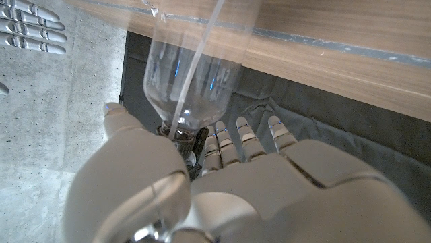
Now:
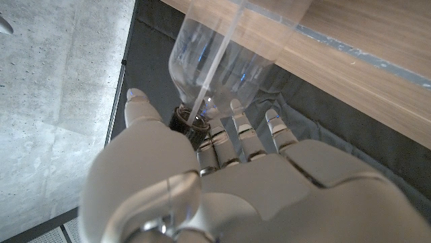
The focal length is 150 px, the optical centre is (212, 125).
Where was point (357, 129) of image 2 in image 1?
[353, 116]
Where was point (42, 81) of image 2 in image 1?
[45, 129]
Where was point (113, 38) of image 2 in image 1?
[109, 77]
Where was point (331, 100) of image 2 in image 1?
[321, 93]
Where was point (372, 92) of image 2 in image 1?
[351, 77]
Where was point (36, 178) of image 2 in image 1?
[45, 228]
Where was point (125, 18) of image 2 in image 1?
[118, 58]
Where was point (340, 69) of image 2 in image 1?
[315, 62]
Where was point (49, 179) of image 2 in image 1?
[57, 228]
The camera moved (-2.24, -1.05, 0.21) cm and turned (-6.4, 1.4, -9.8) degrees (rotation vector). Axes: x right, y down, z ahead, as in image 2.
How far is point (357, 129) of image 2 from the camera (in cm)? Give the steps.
In image 1: (353, 116)
Lens distortion: small
Corrected for the turn = (353, 116) rotated by (6.4, -1.4, 9.8) degrees = (348, 123)
Disparity in x = 348 - 357 = -9 px, too small to triangulate
Estimated depth ≈ 36.8 cm
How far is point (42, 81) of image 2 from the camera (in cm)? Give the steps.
In image 1: (45, 129)
Lens distortion: small
Corrected for the turn = (45, 129) rotated by (6.4, -1.4, 9.8) degrees = (37, 82)
Disparity in x = 37 - 42 = -5 px, too small to triangulate
Estimated depth ≈ 68.2 cm
